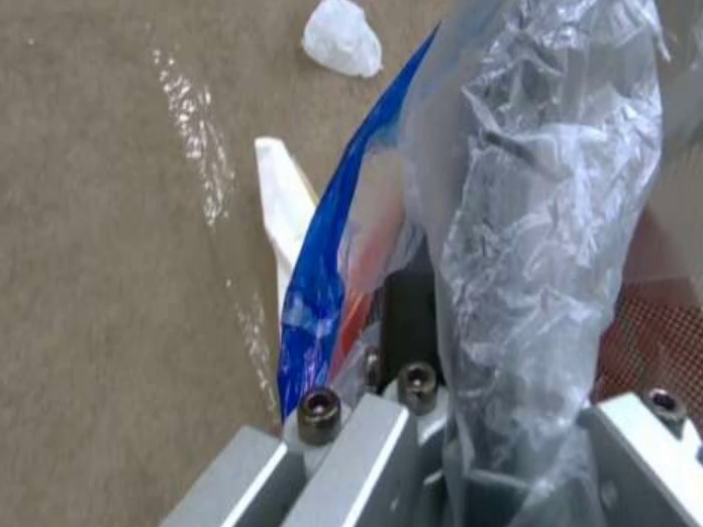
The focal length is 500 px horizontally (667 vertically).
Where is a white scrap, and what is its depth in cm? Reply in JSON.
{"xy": [340, 41], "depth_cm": 59.1}
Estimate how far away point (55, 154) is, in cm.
43.8
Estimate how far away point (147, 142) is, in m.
0.477
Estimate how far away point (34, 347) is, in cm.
38.6
